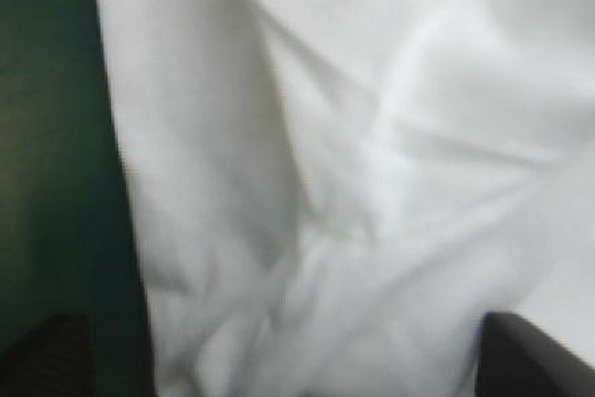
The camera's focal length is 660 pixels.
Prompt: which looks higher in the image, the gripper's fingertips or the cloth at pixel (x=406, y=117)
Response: the cloth at pixel (x=406, y=117)

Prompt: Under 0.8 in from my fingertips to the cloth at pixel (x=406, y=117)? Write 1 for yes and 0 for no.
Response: 0

